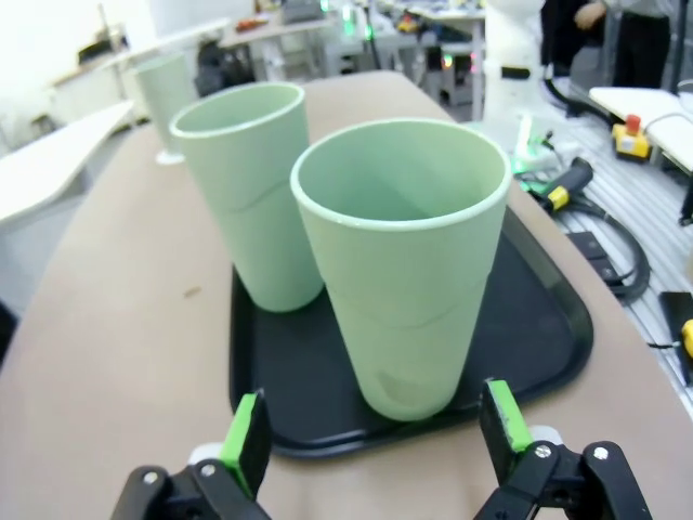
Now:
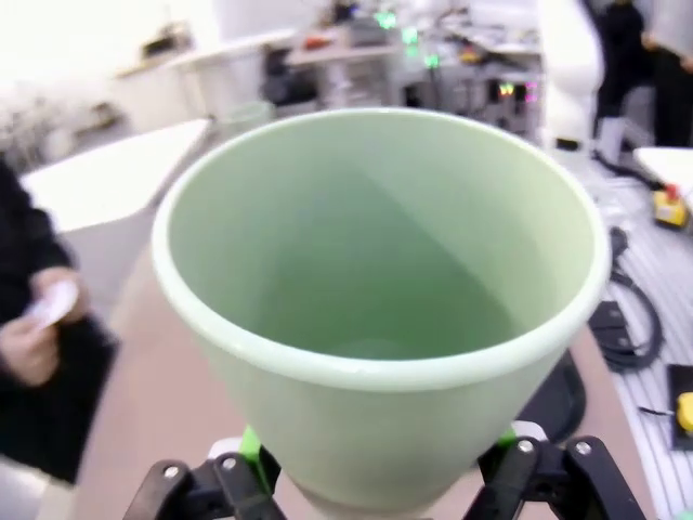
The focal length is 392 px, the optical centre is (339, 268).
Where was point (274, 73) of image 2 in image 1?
[209, 63]
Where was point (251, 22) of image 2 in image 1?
[186, 15]
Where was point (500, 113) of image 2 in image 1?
[440, 85]
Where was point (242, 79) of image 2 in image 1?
[178, 74]
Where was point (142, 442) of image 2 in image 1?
[39, 428]
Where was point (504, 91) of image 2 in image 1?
[443, 63]
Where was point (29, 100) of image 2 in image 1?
out of view
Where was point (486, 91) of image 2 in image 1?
[426, 60]
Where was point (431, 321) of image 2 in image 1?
out of view
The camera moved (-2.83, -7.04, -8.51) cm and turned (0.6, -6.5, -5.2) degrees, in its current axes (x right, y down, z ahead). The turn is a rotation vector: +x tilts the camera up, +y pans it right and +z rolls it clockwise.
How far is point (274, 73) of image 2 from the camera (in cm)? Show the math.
In image 1: (209, 63)
Lens distortion: too large to triangulate
Depth by eye ≈ 307.4 cm
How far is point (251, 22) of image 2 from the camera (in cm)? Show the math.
In image 1: (186, 15)
Lens distortion: too large to triangulate
Depth by eye ≈ 294.2 cm
